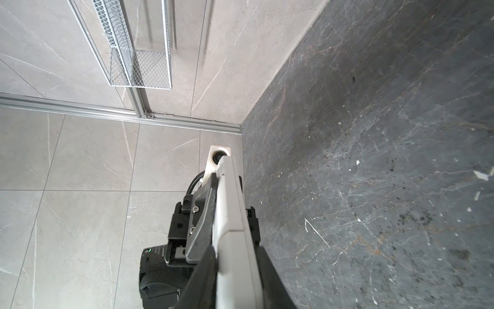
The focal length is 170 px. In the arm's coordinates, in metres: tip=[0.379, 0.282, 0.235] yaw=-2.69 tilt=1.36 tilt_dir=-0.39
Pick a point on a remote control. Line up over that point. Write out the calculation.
Remote control: at (232, 227)
Going straight down, the gripper lands at: (463, 240)
Offset right in the image ≈ 0.007 m, after correcting for the viewing angle (in raw pixels, the point is left of the landing spot)
Offset up in the image ≈ 0.013 m
Image right, in the arm's axes = (cos(yaw), sin(yaw)) = (cos(-2.69), sin(-2.69)) = (-0.900, -0.436)
Image up, in the arm's axes = (-sin(yaw), cos(yaw)) = (0.436, -0.900)
Move = offset right × image right + offset up × image up = 0.007 × (-0.900, -0.436) + 0.013 × (0.436, -0.900) = (-0.001, -0.015) m
New position = tip + move = (0.379, 0.282) + (-0.001, -0.015) = (0.378, 0.267) m
Length of the move = √((-0.001)² + (-0.015)²) = 0.015 m
Lined up before the move (within 0.02 m)? 0.015 < 0.02, so yes
